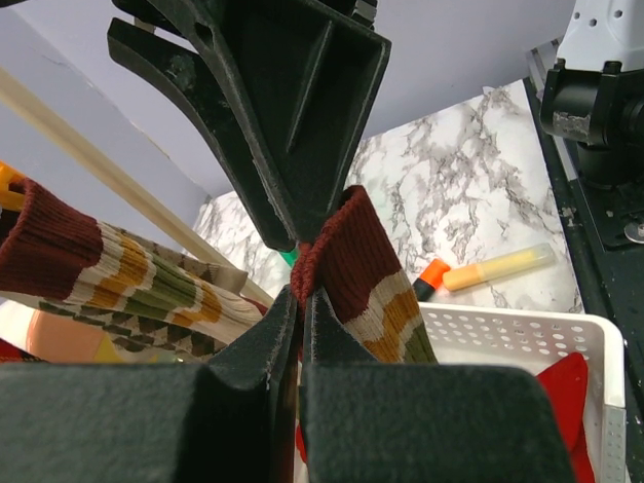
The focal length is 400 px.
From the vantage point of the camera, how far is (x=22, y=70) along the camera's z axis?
705 millimetres

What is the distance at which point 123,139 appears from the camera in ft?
2.789

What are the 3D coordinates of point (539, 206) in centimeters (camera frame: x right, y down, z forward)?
(26.1, -4.2, 47.8)

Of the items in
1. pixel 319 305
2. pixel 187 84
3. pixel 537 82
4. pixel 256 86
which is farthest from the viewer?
pixel 537 82

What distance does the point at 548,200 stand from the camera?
0.475 meters

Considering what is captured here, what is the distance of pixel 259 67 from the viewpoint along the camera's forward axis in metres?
0.143

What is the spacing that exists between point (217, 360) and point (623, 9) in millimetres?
405

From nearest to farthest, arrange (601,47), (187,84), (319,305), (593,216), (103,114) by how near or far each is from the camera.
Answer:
1. (319,305)
2. (187,84)
3. (601,47)
4. (593,216)
5. (103,114)

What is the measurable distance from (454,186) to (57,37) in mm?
766

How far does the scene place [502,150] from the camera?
56.3 centimetres

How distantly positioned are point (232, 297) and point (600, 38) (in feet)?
1.206

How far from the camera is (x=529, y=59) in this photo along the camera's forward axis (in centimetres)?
65.1

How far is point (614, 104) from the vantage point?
336 millimetres

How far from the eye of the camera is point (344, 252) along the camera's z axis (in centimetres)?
14.7

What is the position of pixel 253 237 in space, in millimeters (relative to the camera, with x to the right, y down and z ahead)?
(-132, -7, 776)

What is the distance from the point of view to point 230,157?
177 millimetres

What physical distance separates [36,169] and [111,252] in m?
0.620

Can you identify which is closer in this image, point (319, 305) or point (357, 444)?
point (357, 444)

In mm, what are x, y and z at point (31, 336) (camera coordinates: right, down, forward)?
(-306, 100, 419)

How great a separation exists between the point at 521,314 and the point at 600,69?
0.725ft

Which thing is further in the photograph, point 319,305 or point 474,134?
point 474,134

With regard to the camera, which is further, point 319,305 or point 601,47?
point 601,47

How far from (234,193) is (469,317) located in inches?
27.21
